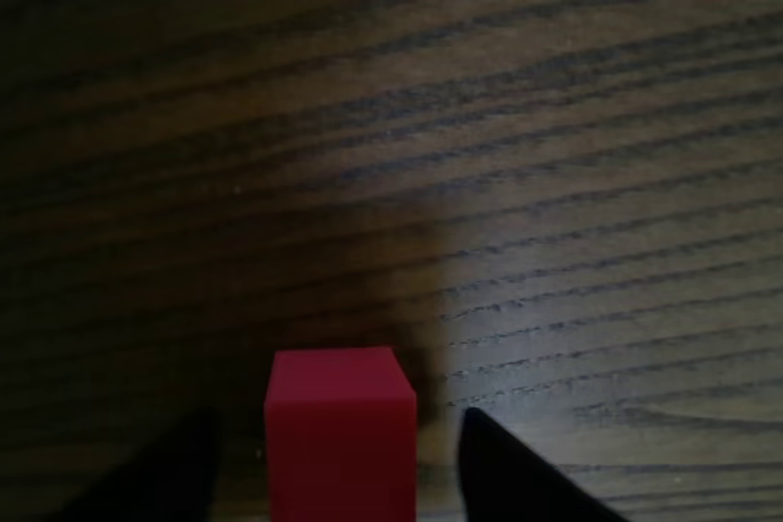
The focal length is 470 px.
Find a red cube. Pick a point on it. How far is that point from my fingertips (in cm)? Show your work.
Where the fingertips would meet: at (331, 436), depth: about 9.6 cm
Red cube: at (342, 418), depth: about 7.6 cm
Ahead = object depth - fingertip depth = 7.6 - 9.6 = -2.0 cm
Right of the fingertips: about 0.2 cm
Down from the fingertips: about -1.0 cm
Distance = sqrt(ahead^2 + right^2 + down^2) = sqrt((-2.0)^2 + 0.2^2 + (-1.0)^2) = 2.2 cm
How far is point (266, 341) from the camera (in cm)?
10.4
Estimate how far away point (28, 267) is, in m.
0.100
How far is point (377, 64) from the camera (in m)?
0.099
